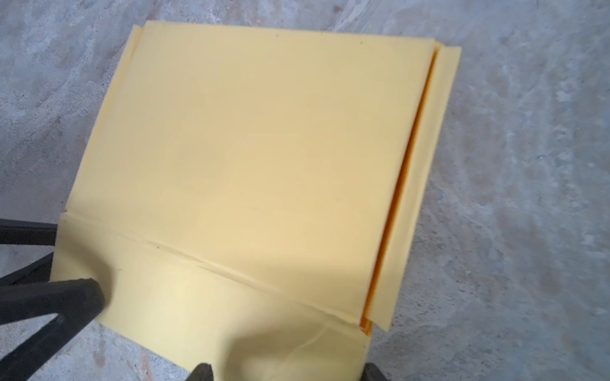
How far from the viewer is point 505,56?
147 millimetres

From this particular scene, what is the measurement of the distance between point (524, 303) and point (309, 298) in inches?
3.84

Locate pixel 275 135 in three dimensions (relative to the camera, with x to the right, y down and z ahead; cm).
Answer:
(-1.3, -2.0, 11.3)

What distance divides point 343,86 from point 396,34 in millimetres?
73

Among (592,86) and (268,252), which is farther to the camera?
(592,86)

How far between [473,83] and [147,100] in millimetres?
160

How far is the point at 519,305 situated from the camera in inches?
4.75

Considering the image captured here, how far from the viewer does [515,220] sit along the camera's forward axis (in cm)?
12.9

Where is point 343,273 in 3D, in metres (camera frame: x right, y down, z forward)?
(0.013, 0.027, 0.091)

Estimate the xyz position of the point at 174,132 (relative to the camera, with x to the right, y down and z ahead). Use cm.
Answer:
(-6.0, -2.4, 12.3)

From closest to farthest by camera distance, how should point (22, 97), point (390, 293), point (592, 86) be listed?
1. point (390, 293)
2. point (592, 86)
3. point (22, 97)

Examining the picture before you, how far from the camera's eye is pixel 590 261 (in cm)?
12.0

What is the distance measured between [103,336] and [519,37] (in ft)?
0.951

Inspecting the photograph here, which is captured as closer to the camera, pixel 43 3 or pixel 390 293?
pixel 390 293

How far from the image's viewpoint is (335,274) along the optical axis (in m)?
0.092

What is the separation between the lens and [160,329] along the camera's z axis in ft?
0.334

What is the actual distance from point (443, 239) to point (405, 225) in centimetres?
4.9

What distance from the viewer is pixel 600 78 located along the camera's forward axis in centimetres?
13.6

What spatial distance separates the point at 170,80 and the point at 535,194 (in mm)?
175

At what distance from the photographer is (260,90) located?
12.1 cm

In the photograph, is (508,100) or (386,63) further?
(508,100)

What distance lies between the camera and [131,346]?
15.9 cm

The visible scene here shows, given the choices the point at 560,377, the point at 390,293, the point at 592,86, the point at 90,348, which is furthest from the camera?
the point at 90,348
